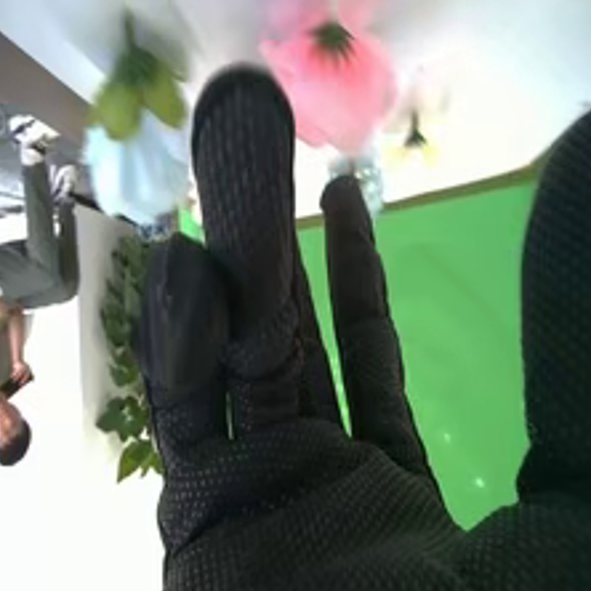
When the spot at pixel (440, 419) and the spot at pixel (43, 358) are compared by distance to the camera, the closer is the spot at pixel (440, 419).
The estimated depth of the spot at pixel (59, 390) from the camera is 236 centimeters.
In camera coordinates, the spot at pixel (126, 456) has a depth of 260 centimeters.
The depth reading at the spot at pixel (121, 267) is 267 centimeters.
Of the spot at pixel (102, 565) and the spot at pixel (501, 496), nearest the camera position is the spot at pixel (501, 496).
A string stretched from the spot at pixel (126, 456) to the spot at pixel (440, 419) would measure 254 centimeters.
